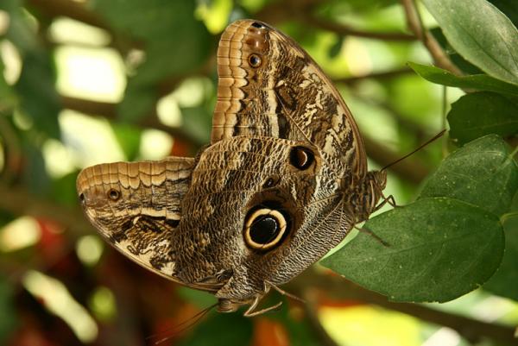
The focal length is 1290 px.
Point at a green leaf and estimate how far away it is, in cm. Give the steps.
Pixel: (425, 251)
Endpoints: (325, 265), (502, 239)
Size in the image = sqrt((502 - 325)**2 + (265 - 239)**2) = 179 px
Actual size ~ 5.4 cm
Depth = focal length * actual size / size in the image = 1290 * 5.4 / 179 = 38.9 cm
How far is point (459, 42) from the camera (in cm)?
37.9
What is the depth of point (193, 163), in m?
0.448
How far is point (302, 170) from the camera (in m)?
0.438
